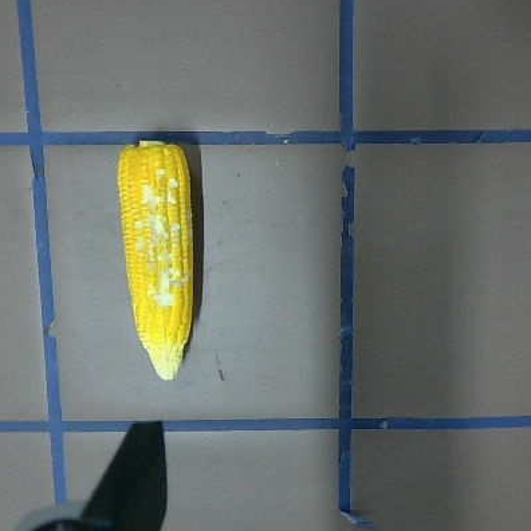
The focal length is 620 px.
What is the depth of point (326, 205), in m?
0.49
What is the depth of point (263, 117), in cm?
47.4
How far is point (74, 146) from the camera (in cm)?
47.6
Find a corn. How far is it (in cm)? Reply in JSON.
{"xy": [153, 179], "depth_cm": 43.4}
